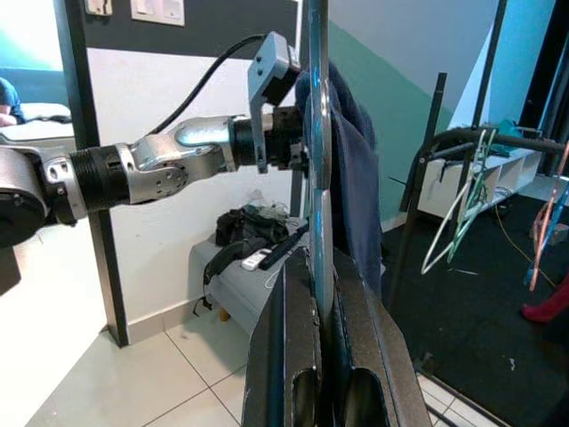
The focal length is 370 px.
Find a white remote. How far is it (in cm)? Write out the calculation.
Position in the image: (252, 261)
Edges: (243, 268), (270, 251)
Apparent size = sqrt((270 - 243)**2 + (268 - 251)**2) = 32 px
True size ~ 8.8 cm
Distance from the camera = focal length * true size / apparent size = 370 * 8.8 / 32 = 101.8 cm
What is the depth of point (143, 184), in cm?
32.1
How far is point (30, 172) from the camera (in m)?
0.281
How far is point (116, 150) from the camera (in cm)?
31.7
